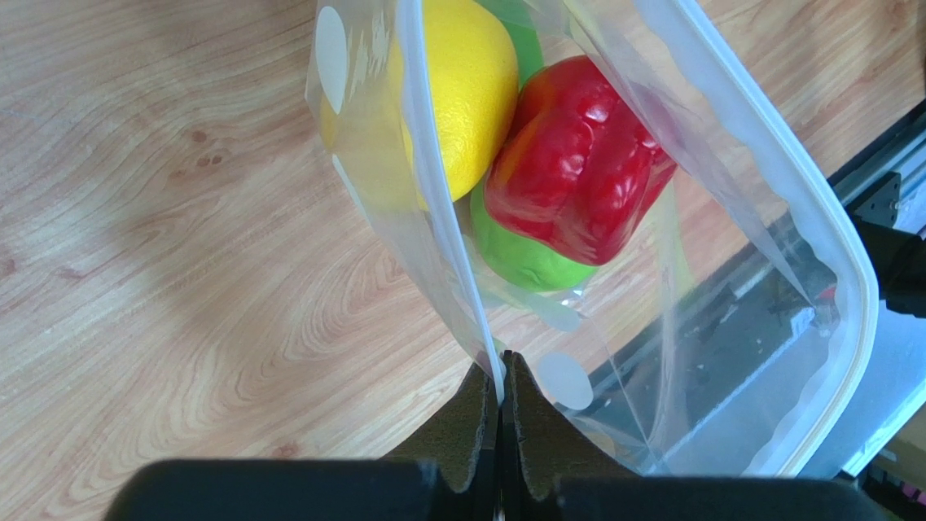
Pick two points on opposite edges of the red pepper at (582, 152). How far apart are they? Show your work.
Real size ~ 6.5 cm
Opposite edges: (526, 236), (620, 97)
Size in the image = sqrt((620 - 526)**2 + (236 - 97)**2) = 168 px
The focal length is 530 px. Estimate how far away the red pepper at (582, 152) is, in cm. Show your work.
Depth = focal length * real size / size in the image = 530 * 6.5 / 168 = 20.5 cm
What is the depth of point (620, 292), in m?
0.409
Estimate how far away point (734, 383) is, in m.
0.524
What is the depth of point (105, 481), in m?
0.259
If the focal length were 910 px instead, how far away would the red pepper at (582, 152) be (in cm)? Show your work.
Depth = focal length * real size / size in the image = 910 * 6.5 / 168 = 35.2 cm
